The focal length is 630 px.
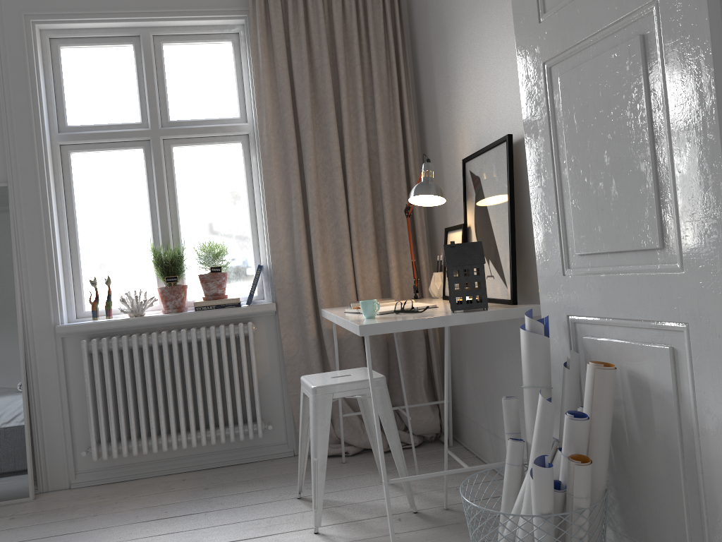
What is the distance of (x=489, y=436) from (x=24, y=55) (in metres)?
2.94

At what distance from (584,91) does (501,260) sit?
85 cm

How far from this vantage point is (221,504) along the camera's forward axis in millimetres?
2713

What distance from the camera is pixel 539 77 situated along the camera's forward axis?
1790 millimetres

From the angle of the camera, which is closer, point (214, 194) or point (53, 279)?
point (53, 279)

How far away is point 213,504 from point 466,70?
2.19m

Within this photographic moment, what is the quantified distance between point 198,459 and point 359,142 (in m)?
1.87

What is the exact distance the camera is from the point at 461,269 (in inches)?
84.7

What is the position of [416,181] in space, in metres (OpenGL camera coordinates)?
(0.30, 0.47, -3.35)

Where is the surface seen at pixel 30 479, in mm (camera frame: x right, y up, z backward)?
(-1592, -1014, -3013)

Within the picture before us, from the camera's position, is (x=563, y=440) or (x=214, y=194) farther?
(x=214, y=194)

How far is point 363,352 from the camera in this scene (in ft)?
10.7

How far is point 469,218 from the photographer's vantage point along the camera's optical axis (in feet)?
8.81

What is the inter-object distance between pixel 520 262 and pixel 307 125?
1434 millimetres

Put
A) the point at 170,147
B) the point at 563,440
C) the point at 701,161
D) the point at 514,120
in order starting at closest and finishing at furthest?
1. the point at 701,161
2. the point at 563,440
3. the point at 514,120
4. the point at 170,147

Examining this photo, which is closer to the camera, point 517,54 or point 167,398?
point 517,54

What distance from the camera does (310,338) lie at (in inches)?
128

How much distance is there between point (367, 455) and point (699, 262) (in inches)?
87.5

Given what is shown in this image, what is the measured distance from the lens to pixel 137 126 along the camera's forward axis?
131 inches

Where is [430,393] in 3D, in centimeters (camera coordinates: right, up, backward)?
(37, -66, -331)

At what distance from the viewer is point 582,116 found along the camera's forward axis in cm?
164

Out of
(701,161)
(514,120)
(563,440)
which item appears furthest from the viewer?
(514,120)

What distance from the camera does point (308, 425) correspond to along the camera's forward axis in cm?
269
